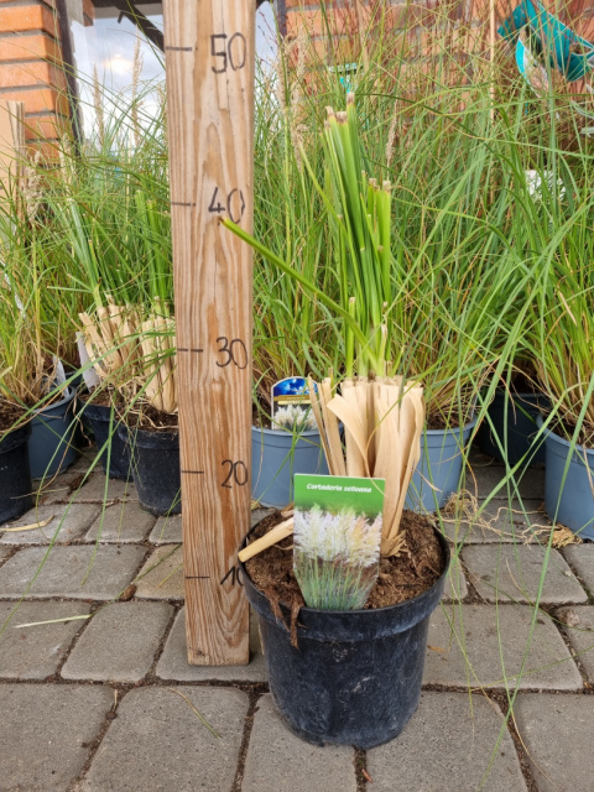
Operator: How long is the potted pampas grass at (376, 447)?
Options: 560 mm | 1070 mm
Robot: 560 mm
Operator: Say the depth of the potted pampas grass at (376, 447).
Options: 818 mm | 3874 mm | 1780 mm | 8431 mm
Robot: 818 mm
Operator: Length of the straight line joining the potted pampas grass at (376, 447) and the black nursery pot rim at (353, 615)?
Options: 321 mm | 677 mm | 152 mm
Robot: 152 mm
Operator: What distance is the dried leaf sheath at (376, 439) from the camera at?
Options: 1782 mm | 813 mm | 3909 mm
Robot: 813 mm
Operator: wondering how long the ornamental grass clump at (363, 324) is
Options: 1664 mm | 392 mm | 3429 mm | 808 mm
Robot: 392 mm
